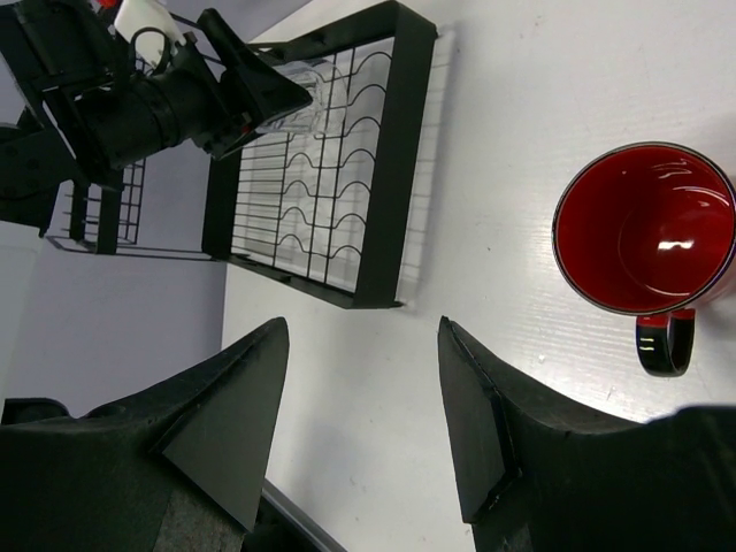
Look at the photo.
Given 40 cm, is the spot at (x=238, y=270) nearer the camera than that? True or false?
false
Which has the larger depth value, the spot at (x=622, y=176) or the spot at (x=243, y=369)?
the spot at (x=622, y=176)
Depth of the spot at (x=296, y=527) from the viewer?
59 cm
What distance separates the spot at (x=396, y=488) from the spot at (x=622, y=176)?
37 cm
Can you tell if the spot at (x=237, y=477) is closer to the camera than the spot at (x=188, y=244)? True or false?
true
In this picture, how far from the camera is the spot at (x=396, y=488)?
47 cm
